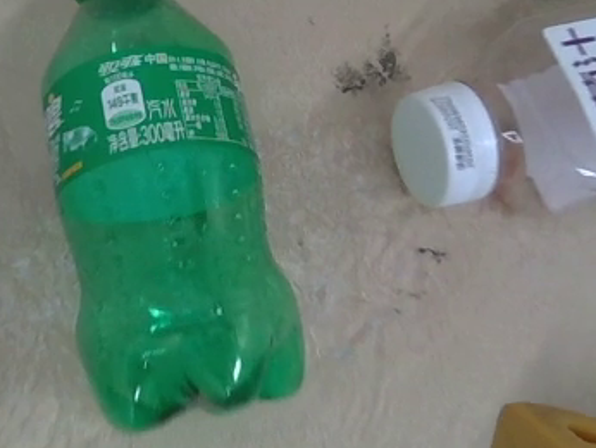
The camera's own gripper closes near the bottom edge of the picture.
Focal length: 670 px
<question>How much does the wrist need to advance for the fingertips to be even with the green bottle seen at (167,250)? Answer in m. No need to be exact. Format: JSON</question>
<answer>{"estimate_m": 0.08}</answer>
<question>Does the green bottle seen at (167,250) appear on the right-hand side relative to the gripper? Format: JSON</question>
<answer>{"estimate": false}</answer>
